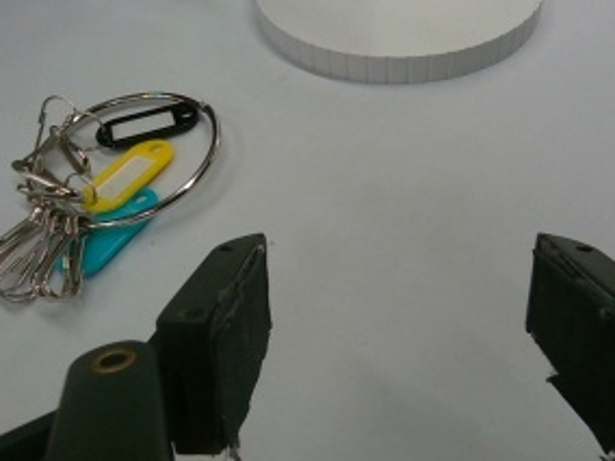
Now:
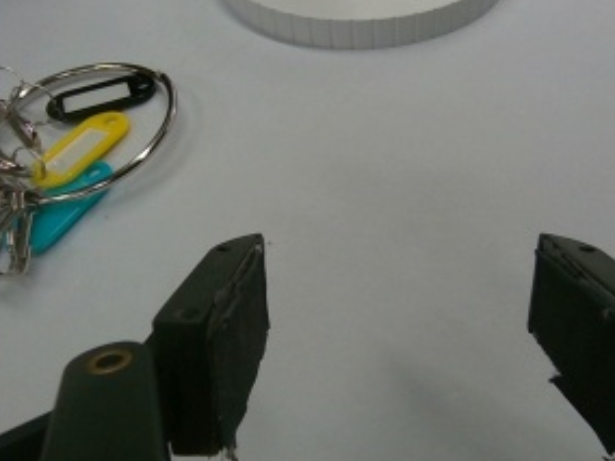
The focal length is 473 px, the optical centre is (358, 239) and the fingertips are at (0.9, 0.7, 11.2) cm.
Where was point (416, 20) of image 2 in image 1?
[450, 58]
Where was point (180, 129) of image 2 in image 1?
[222, 159]
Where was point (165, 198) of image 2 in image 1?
[208, 226]
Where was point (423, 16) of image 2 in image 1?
[456, 54]
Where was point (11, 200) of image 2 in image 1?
[65, 224]
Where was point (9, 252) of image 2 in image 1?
[64, 275]
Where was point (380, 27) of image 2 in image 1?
[414, 63]
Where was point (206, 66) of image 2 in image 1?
[247, 97]
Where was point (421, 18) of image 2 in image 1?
[454, 56]
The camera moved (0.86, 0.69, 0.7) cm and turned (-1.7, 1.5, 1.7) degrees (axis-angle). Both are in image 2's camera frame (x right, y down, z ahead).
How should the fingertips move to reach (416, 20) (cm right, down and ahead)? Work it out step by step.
Same point in image 1: (450, 58)
Lens distortion: small
Without the rotation = (450, 58) rotated by (1.7, -1.5, -1.7) degrees = (433, 40)
Shift in y = 40 - 20 = 20 px
Pixels from centre = 40 - 239 = -199 px
Depth = (focal length * move down - pixels from centre * move ahead) / shift = (473 * 0.69 - (-199) * 0.7) / 20 = (326.37 - (-139.3)) / 20 = 465.67 / 20 = 23.3 cm
Right of the camera = (x - centre x) * depth / focal length = (416 - 358) * 23.3 / 473 = 2.9 cm
Down from the camera = (y - centre y) * depth / focal length = (20 - 239) * 23.3 / 473 = -10.8 cm
Offset = (right, down, depth) - fingertips = (2.9, -10.8, 23.3) - (0.9, 0.7, 11.2) = (2.0, -11.5, 12.1) cm
Would closing now pinch that exact spot? no
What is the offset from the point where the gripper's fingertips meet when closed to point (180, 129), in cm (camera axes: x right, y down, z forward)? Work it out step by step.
Same point in image 1: (222, 159)
Lens distortion: small
Without the rotation = (222, 159) rotated by (1.7, -1.5, -1.7) degrees = (205, 148)
Shift in x = 205 - 180 = 25 px
Pixels from centre = 205 - 358 = -153 px
Depth = (focal length * move right - pixels from centre * move ahead) / shift = (473 * 0.86 - (-153) * 0.7) / 25 = (406.78 - (-107.1)) / 25 = 513.88 / 25 = 20.6 cm
Right of the camera = (x - centre x) * depth / focal length = (180 - 358) * 20.6 / 473 = -7.8 cm
Down from the camera = (y - centre y) * depth / focal length = (129 - 239) * 20.6 / 473 = -4.8 cm
Offset = (right, down, depth) - fingertips = (-7.8, -4.8, 20.6) - (0.9, 0.7, 11.2) = (-8.7, -5.5, 9.4) cm
Would closing now pinch that exact spot? no
